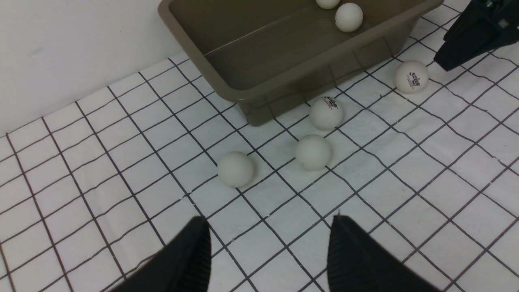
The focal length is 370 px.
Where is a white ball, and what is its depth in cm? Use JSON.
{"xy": [312, 148], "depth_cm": 39.4}
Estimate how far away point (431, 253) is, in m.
0.35
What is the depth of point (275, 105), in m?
0.43
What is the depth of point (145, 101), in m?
0.51
